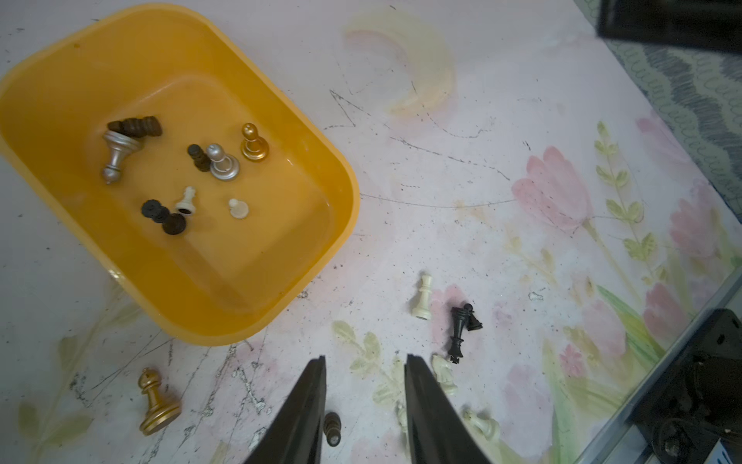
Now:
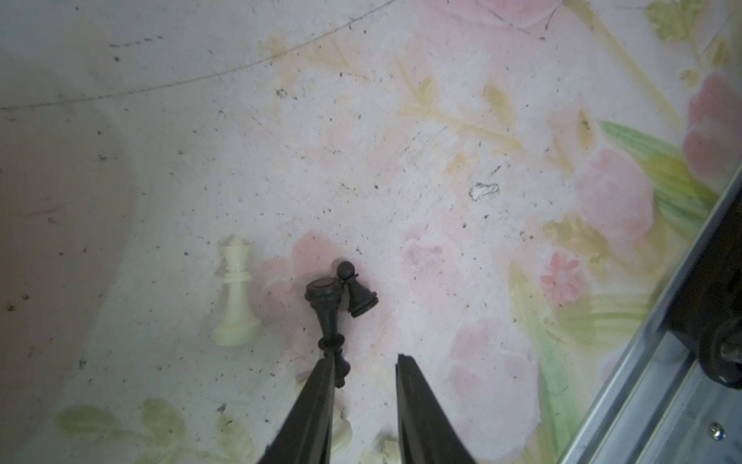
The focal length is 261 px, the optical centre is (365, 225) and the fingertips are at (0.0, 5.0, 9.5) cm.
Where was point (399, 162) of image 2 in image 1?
[499, 268]
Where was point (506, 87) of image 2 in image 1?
[552, 252]
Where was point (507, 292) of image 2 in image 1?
[541, 355]
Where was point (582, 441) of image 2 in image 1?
out of view
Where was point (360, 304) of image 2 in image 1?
[474, 325]
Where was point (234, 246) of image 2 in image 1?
[427, 276]
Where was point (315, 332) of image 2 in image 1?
[448, 332]
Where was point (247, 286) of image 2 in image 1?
[429, 295]
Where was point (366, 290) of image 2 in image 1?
[477, 320]
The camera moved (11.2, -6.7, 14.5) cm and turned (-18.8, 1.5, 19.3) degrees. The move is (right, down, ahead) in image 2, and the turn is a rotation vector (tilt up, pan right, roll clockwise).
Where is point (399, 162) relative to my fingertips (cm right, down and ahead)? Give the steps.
Match in image 1: (499, 268)
Lens distortion: small
Corrected for the turn = (499, 268) rotated by (18.8, -1.5, -19.3) degrees = (486, 137)
Disparity in x = 486 - 399 = 87 px
Pixels from centre = 486 - 365 = 121 px
Depth = (focal length * move right - pixels from centre * move ahead) / disparity = (261 * 11.2 - 121 * 14.5) / 87 = (2923.2 - 1754.5) / 87 = 1168.7 / 87 = 13.4 cm
Right of the camera ≈ 1.7 cm
Down from the camera ≈ -3.0 cm
Offset = (right, down, depth) - fingertips = (1.7, -3.0, 13.4) - (0.0, 5.0, 9.5) = (1.7, -8.0, 3.9) cm
Between the fingers? no
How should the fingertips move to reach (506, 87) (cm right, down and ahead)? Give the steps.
Match in image 1: (552, 252)
Lens distortion: small
Corrected for the turn = (552, 252) rotated by (18.8, -1.5, -19.3) degrees = (536, 101)
Disparity in x = 536 - 506 = 30 px
Pixels from centre = 536 - 365 = 171 px
Depth = (focal length * move right - pixels from centre * move ahead) / disparity = (261 * 11.2 - 171 * 14.5) / 30 = (2923.2 - 2479.5) / 30 = 443.7 / 30 = 14.8 cm
Right of the camera ≈ 8.1 cm
Down from the camera ≈ -7.3 cm
Offset = (right, down, depth) - fingertips = (8.1, -7.3, 14.8) - (0.0, 5.0, 9.5) = (8.1, -12.3, 5.3) cm
Between the fingers? no
